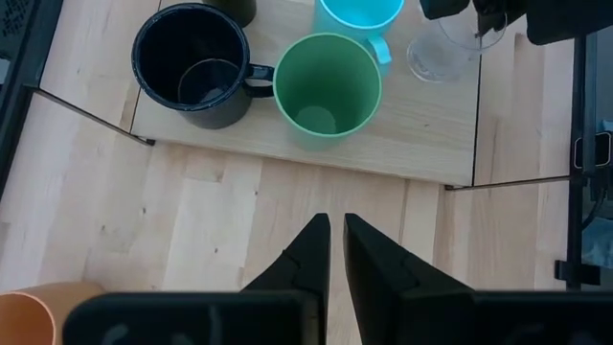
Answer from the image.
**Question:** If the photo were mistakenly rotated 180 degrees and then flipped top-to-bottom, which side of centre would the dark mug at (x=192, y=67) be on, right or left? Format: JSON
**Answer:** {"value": "right"}

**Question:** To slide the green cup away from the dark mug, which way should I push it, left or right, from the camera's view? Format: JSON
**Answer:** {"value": "right"}

